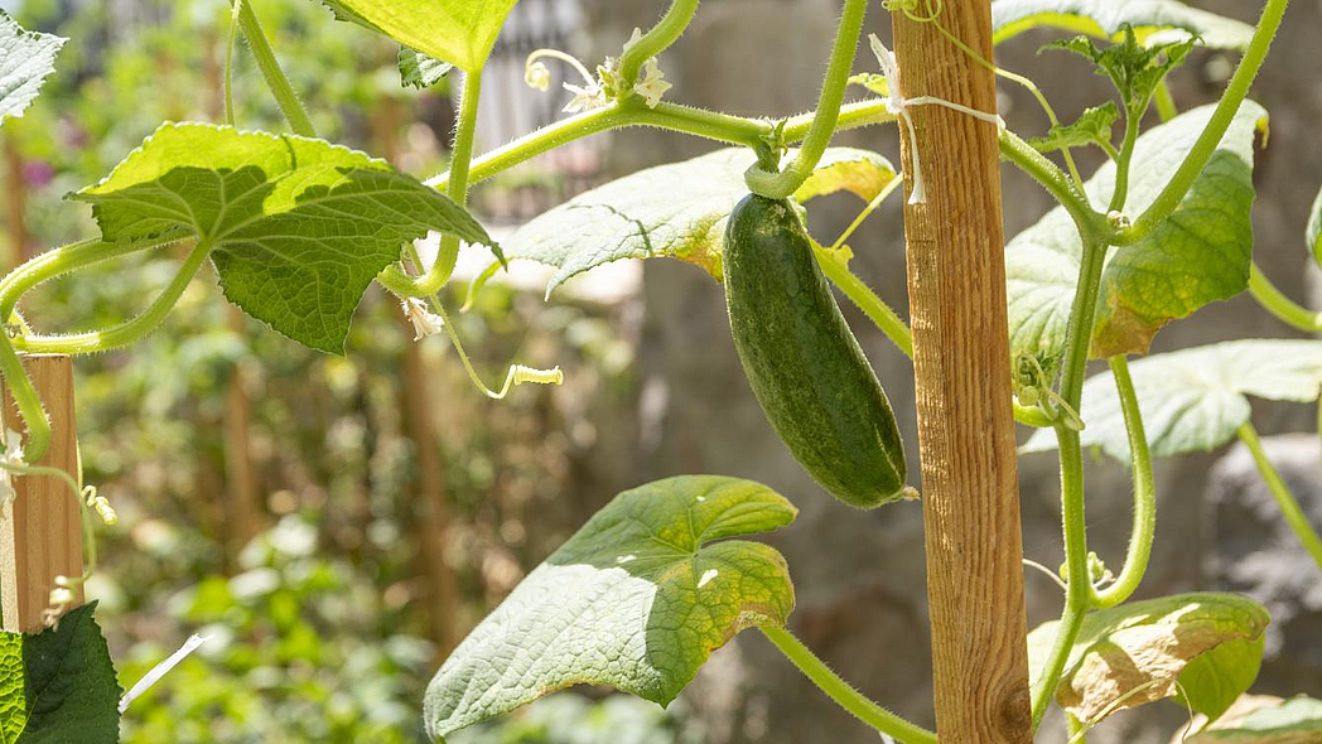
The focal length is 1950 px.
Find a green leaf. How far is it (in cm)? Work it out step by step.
Location: (278, 218)
Opposite edges: (76, 194), (488, 242)
Apparent size = √((488 − 76)² + (242 − 194)²) = 415 px
Actual size ≈ 14.6 cm
Distance from the camera = focal length × actual size / apparent size = 1950 × 14.6 / 415 = 68.6 cm
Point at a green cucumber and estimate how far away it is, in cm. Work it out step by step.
Location: (806, 358)
Opposite edges: (738, 204), (873, 506)
Apparent size = √((873 − 738)² + (506 − 204)²) = 331 px
Actual size ≈ 12.6 cm
Distance from the camera = focal length × actual size / apparent size = 1950 × 12.6 / 331 = 74.2 cm
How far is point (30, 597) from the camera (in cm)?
76.1
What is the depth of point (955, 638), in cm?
76.7
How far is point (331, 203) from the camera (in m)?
0.69
